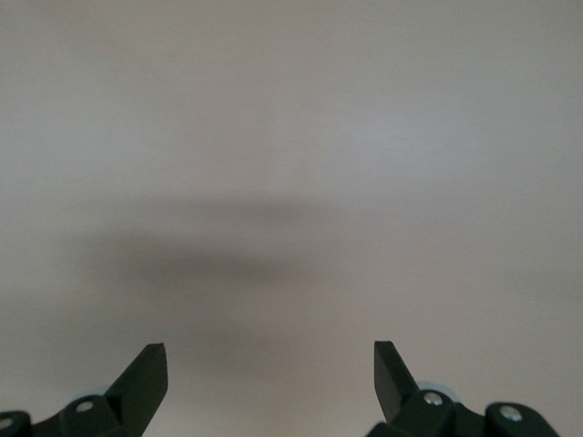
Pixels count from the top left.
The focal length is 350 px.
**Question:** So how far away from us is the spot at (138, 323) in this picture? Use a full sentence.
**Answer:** Measured from the camera, the spot at (138, 323) is 57.8 centimetres away.

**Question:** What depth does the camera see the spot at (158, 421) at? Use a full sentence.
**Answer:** From the look of it, the spot at (158, 421) is 60.0 centimetres from the camera.

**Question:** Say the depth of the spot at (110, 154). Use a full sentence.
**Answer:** From the viewpoint of this photo, the spot at (110, 154) is 54.1 centimetres away.

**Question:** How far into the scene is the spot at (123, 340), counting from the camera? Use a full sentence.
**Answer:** The spot at (123, 340) appears at a camera distance of 58.7 centimetres.

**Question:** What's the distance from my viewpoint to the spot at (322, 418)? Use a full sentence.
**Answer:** Measured from the camera, the spot at (322, 418) is 56.2 centimetres away.

